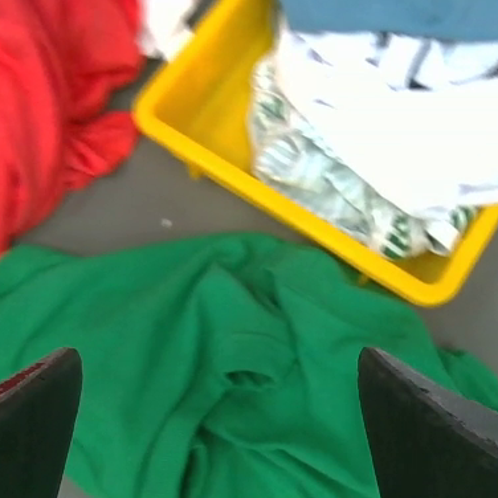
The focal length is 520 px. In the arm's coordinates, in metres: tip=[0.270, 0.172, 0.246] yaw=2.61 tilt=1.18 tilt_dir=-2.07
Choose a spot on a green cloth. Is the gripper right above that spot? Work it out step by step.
Green cloth: pixel (219, 425)
Where the gripper would land: (249, 412)
Offset right in the image ≈ -0.020 m
Offset up in the image ≈ -0.008 m
Image right, in the arm's axes = (cos(yaw), sin(yaw)) = (cos(2.61), sin(2.61)) = (-0.862, 0.507)
Image up, in the arm's axes = (-sin(yaw), cos(yaw)) = (-0.507, -0.862)
Move = offset right · image right + offset up · image up = -0.020 · (-0.862, 0.507) + (-0.008) · (-0.507, -0.862) = (0.021, -0.003) m
Target = tip + move = (0.270, 0.172) + (0.021, -0.003) = (0.291, 0.169) m
Distance to move = √(0.021² + (-0.003)²) = 0.021 m
Lined up (within 0.02 m)? 0.021 ≥ 0.02, so no
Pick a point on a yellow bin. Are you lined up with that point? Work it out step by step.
Yellow bin: pixel (192, 107)
Where the gripper would land: (249, 412)
Offset right in the image ≈ -0.042 m
Offset up in the image ≈ 0.234 m
Image right, in the arm's axes = (cos(yaw), sin(yaw)) = (cos(2.61), sin(2.61)) = (-0.862, 0.507)
Image up, in the arm's axes = (-sin(yaw), cos(yaw)) = (-0.507, -0.862)
Move = offset right · image right + offset up · image up = -0.042 · (-0.862, 0.507) + 0.234 · (-0.507, -0.862) = (-0.082, -0.223) m
Target = tip + move = (0.270, 0.172) + (-0.082, -0.223) = (0.188, -0.051) m
Distance to move = √((-0.082)² + (-0.223)²) = 0.238 m
Lined up (within 0.02 m)? 0.238 ≥ 0.02, so no
